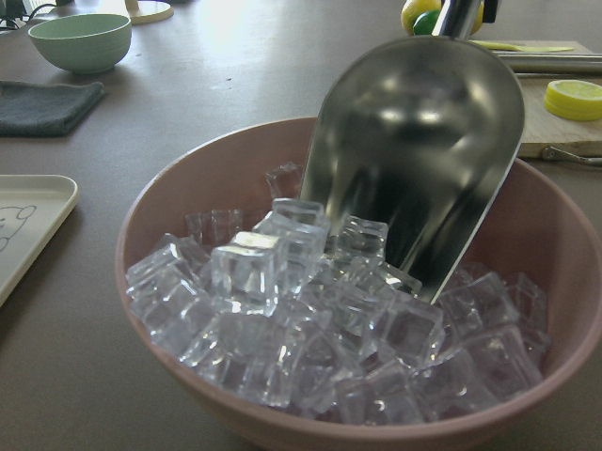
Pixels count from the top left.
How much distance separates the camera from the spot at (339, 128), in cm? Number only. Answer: 22.6
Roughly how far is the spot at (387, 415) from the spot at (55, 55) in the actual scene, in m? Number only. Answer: 0.624
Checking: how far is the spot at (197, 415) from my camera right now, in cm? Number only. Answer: 22.1
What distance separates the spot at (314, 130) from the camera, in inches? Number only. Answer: 9.3
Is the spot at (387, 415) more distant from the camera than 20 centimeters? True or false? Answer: False
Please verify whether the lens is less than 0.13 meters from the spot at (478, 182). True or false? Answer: False
